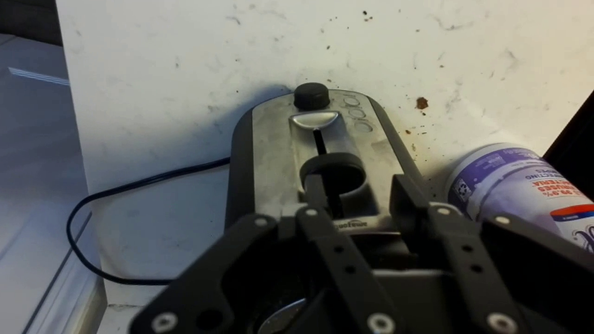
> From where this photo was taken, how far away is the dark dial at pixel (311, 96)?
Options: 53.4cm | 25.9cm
25.9cm
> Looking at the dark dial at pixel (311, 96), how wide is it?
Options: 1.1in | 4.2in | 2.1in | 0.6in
1.1in
